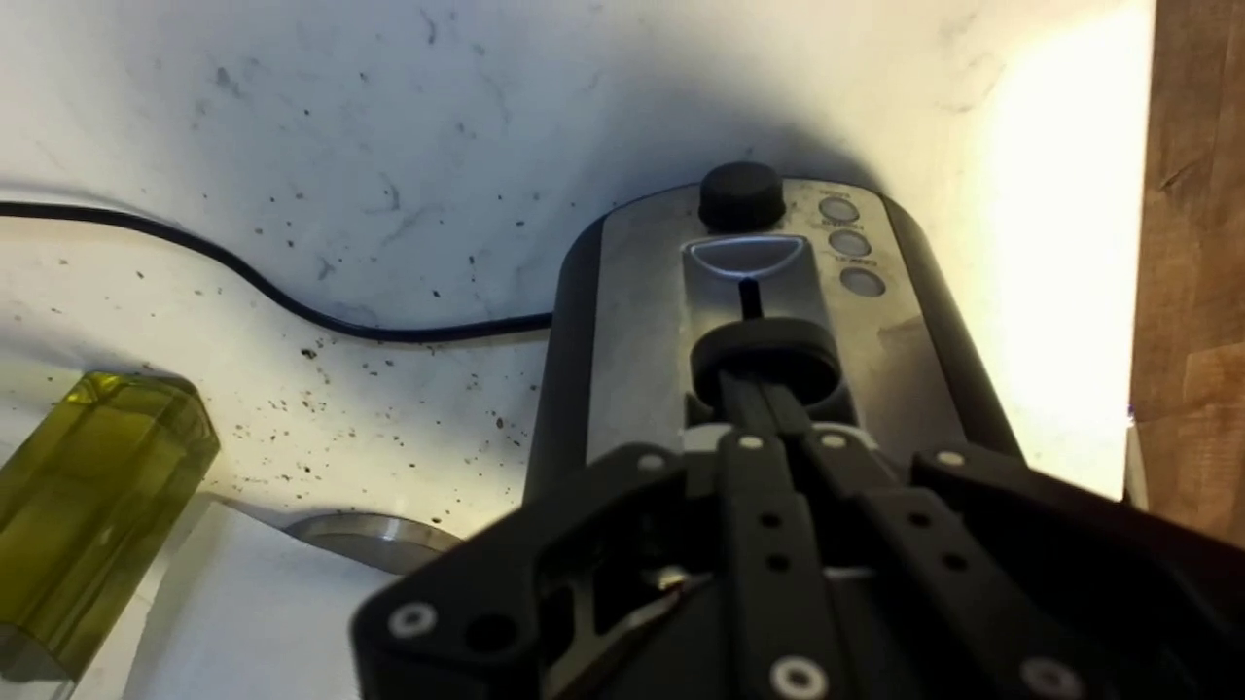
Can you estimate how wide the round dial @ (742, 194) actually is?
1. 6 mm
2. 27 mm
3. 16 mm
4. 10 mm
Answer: 2
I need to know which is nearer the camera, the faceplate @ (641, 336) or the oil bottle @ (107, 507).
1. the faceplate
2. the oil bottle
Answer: 1
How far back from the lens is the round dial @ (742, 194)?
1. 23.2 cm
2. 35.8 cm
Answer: 1
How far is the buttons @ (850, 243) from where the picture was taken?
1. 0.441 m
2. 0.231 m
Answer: 2
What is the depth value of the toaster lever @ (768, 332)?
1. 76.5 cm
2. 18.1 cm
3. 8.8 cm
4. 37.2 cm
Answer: 2
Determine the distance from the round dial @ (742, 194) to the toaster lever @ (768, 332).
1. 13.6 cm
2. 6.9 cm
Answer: 2
